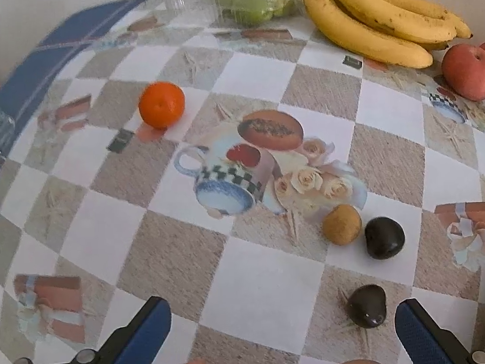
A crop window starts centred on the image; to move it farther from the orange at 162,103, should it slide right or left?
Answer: right
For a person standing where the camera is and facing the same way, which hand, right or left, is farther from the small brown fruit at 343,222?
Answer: left
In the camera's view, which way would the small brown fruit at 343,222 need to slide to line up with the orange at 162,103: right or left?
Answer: left
